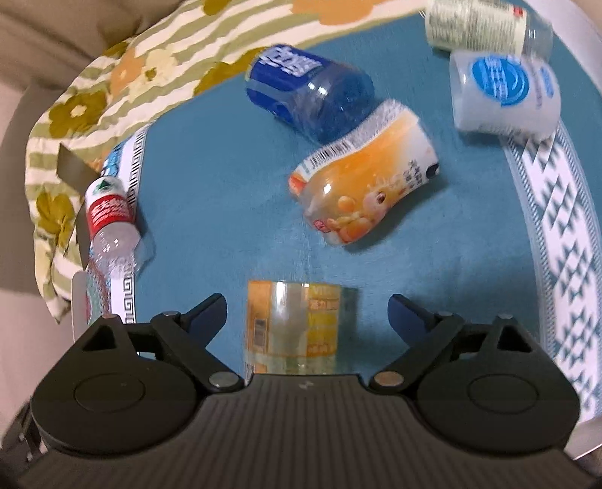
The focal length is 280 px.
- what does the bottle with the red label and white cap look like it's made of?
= It looks like clear plastic.
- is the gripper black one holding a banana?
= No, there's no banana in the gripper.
- Judging from the image, how far is the blue mat at pixel [211, 210] from the yellow-labelled cup at pixel [295, 327]? (Unit: cm) Round it. Digits only.
= 16
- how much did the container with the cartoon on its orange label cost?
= Can't tell from the photo.
